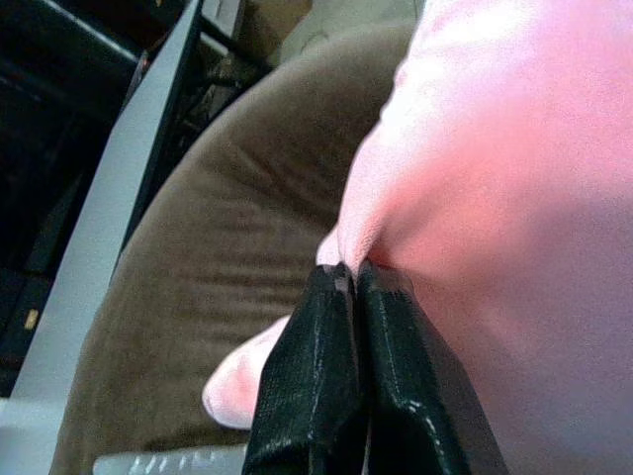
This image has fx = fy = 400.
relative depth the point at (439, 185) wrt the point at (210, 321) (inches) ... -15.1
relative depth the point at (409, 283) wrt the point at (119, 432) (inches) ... -13.3
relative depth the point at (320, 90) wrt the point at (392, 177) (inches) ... 14.5
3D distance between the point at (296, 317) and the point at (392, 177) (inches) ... 1.6
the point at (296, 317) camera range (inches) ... 3.0
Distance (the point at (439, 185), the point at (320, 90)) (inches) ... 15.8
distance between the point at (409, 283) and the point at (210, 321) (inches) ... 16.9
